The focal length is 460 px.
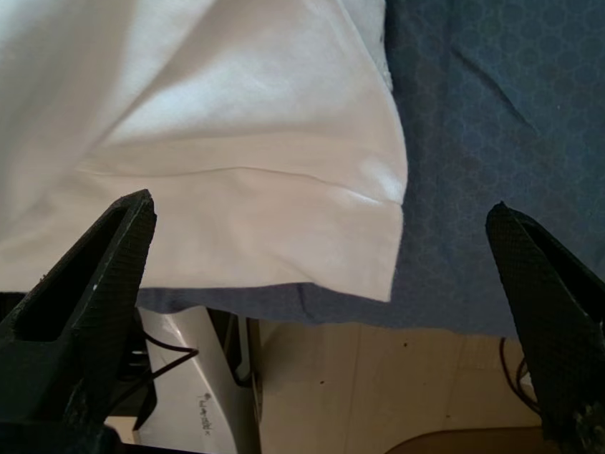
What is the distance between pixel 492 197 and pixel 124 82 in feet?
0.47

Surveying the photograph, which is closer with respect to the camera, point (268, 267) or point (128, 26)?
point (128, 26)

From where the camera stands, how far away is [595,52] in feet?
0.55

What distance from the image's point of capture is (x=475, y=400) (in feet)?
2.91

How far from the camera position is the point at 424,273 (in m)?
0.20

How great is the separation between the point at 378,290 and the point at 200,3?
122mm

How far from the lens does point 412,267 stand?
0.661 ft

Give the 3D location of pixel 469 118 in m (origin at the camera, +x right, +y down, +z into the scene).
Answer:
(0.062, -0.041, 0.173)

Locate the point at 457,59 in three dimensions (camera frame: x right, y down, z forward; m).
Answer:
(0.057, -0.061, 0.169)

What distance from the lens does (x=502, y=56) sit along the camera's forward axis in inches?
6.60

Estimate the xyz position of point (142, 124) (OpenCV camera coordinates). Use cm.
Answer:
(-5.6, -3.6, 15.7)

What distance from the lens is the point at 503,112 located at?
172 millimetres

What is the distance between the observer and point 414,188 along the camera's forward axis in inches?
7.25

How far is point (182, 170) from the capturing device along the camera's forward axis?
0.17m

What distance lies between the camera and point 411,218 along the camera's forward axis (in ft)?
0.62

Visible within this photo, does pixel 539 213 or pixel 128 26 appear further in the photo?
pixel 539 213

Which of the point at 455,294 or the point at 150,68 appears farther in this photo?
the point at 455,294

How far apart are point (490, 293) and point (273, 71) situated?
0.14m

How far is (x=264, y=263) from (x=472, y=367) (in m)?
0.77

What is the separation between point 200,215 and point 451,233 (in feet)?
0.34
